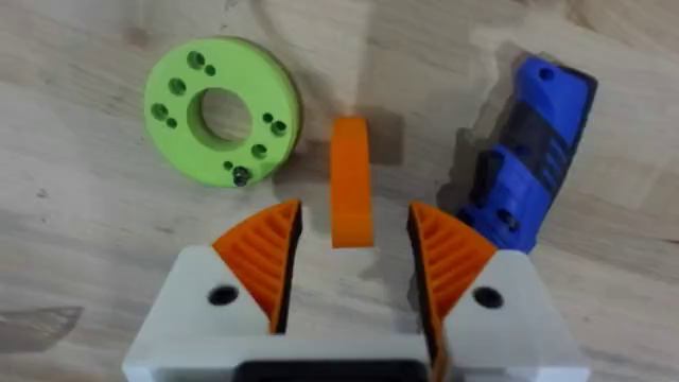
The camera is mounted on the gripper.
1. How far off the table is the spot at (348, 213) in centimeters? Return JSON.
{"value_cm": 8.4}
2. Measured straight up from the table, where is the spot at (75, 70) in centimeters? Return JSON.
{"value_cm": 0.0}
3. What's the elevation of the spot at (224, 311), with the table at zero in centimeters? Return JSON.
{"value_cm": 17.4}
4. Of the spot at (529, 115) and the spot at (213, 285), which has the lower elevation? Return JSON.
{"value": "spot at (529, 115)"}
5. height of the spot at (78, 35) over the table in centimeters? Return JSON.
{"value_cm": 0.0}
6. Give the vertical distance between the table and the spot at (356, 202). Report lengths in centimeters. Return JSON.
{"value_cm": 8.0}
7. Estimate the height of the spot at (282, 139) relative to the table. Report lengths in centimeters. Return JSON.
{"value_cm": 1.9}
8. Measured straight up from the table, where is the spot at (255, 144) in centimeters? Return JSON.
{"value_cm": 1.8}
